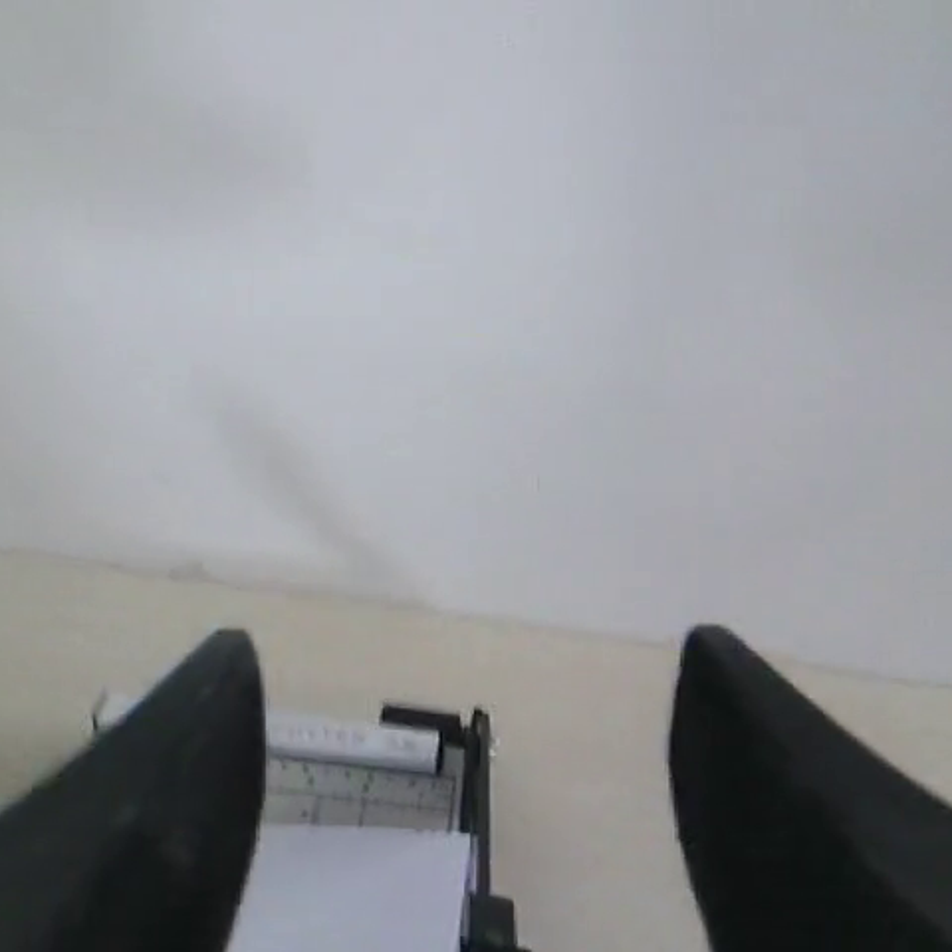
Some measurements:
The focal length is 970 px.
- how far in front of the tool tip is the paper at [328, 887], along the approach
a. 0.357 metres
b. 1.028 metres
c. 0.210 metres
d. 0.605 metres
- c
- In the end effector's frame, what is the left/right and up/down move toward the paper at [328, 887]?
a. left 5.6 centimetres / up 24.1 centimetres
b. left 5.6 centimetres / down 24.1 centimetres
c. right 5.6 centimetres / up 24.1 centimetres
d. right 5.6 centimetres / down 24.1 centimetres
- b
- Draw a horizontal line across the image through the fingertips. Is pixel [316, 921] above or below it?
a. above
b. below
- b
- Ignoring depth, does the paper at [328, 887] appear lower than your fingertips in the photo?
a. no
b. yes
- b
